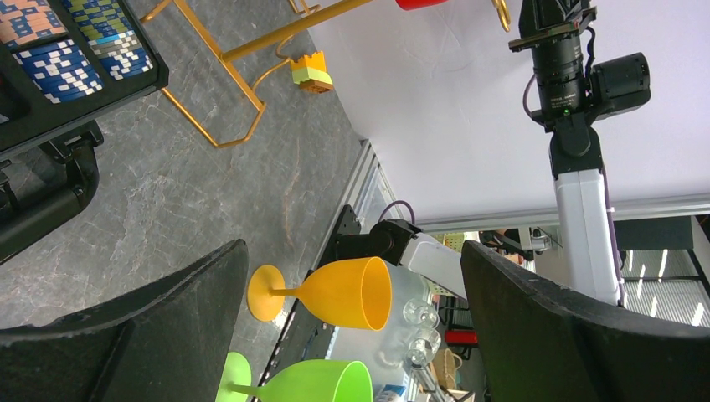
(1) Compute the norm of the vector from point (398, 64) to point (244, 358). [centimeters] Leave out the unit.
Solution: 58.1
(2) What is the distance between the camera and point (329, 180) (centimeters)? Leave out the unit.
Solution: 67.5
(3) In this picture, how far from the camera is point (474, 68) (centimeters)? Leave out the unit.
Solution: 68.5
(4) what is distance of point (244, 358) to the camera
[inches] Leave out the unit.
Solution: 17.3
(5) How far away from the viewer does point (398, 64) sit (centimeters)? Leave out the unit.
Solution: 71.5
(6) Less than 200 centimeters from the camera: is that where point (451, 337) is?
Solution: No
